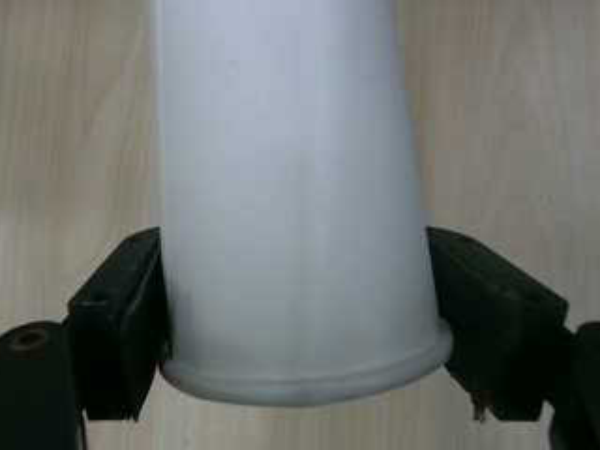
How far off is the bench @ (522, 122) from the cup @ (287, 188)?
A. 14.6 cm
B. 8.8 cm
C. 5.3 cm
A
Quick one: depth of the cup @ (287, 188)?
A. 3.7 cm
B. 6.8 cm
B
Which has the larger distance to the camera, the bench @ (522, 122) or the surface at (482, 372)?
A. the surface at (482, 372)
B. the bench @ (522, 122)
B
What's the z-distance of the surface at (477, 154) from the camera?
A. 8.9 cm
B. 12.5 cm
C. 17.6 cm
C
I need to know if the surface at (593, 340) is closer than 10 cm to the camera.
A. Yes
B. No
A
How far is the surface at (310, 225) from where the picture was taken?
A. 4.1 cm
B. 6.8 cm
B
